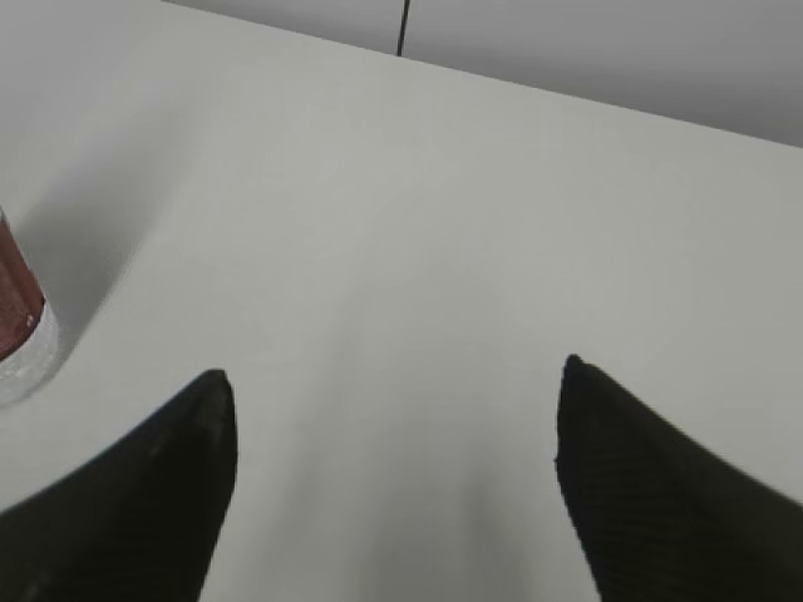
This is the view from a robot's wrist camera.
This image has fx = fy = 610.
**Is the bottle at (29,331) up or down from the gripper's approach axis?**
Down.

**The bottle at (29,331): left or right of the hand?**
Left.

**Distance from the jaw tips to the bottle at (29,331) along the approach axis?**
12.5cm.

